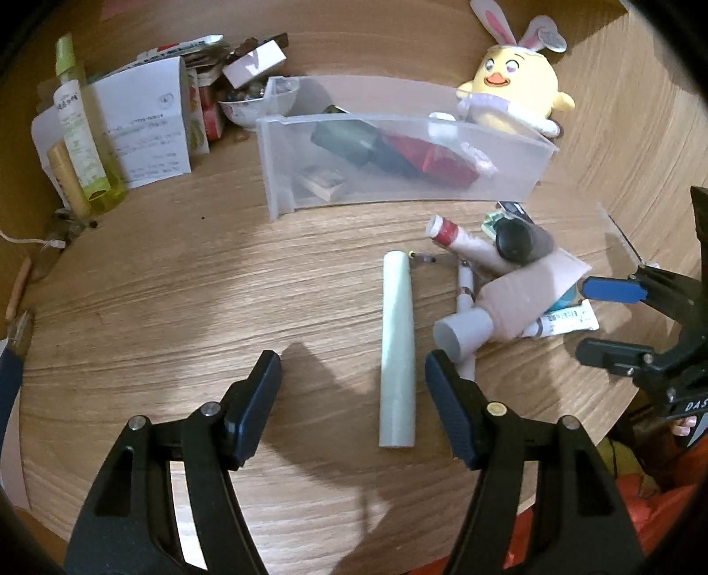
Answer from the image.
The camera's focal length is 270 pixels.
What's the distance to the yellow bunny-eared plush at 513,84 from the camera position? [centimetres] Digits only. 25.8
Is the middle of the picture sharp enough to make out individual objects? Yes, reasonably sharp
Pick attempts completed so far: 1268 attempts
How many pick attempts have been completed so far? 1268 attempts
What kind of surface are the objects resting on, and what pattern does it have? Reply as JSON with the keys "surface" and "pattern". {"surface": "table", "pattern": "wood grain"}
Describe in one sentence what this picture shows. Black robot gripper arms reach over a cluttered table holding a pale stick, a pile of tubes, a translucent plastic bin and a yellow plush toy with bunny ears.
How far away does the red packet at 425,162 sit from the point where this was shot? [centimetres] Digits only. 18.3
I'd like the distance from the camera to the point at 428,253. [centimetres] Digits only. 18.1
